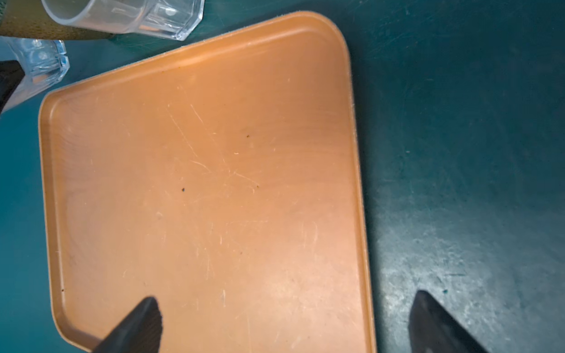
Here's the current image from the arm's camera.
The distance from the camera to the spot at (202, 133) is 0.252 m.
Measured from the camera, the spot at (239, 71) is 0.227 m away.
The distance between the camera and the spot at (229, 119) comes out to 0.237 m.
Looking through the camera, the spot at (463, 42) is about 0.161 m away.
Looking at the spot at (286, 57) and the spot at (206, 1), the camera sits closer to the spot at (286, 57).
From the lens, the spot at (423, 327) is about 0.094 m away.
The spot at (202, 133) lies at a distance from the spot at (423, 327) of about 0.205 m.
